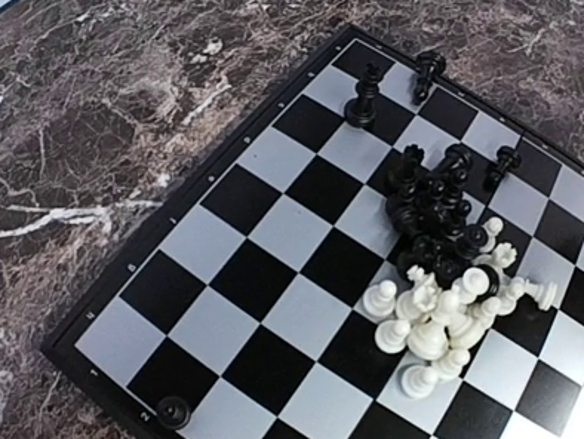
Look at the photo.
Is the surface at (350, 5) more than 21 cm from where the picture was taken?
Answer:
yep
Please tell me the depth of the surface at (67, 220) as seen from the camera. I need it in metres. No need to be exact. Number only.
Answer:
0.27
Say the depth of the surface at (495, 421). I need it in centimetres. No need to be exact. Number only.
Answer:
22
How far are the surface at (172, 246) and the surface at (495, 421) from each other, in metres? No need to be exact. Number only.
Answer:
0.18
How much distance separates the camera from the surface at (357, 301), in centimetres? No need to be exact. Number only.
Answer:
24
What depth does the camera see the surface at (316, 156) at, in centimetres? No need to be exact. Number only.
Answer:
28
